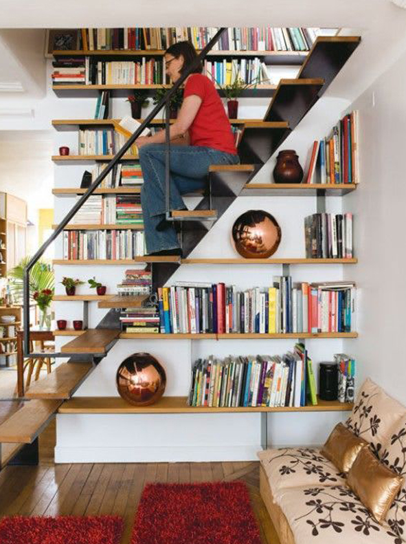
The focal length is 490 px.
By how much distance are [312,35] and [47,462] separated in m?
3.55

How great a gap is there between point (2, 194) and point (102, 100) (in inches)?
221

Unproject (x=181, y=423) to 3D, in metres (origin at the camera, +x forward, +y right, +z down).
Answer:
(3.51, -0.15, 1.09)

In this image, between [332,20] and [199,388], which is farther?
[199,388]

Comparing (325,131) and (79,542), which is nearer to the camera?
(79,542)

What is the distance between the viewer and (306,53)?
3.40 m

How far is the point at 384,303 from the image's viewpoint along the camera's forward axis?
2840mm

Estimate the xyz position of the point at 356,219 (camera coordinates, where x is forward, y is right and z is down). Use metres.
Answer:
(3.27, 1.03, -0.35)

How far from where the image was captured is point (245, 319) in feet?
10.7

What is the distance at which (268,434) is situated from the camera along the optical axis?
11.6 ft

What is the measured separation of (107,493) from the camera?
116 inches

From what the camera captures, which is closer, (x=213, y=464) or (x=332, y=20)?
(x=332, y=20)

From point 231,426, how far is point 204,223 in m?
1.50

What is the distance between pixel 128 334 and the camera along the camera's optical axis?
10.6 feet

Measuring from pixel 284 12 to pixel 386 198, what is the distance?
1159mm

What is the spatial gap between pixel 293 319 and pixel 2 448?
6.77ft

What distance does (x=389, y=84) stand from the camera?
9.11 feet

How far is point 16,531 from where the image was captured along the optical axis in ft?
7.98

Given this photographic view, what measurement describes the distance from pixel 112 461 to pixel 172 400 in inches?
25.1

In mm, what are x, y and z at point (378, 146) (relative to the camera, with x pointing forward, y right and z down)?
(2899, 1046, -744)

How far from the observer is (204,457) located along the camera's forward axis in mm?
3477
